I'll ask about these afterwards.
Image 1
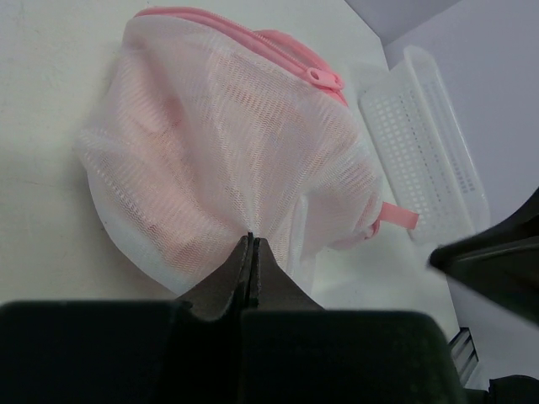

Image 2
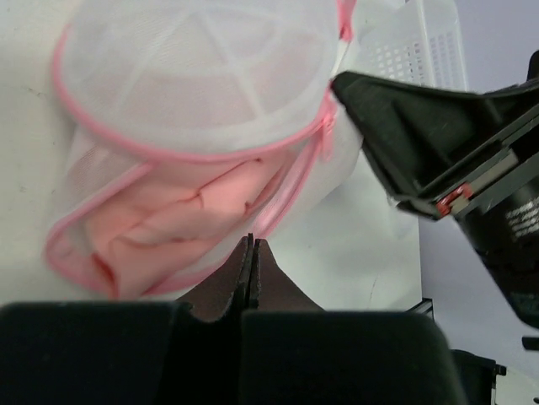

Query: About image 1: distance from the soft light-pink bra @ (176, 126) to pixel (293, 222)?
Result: roughly 7.6 centimetres
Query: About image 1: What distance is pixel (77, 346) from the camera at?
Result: roughly 3.1 centimetres
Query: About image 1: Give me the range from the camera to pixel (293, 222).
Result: roughly 15.2 centimetres
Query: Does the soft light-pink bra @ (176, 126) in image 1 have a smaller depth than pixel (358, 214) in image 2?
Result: yep
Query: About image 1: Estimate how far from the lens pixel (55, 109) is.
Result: roughly 19.3 centimetres
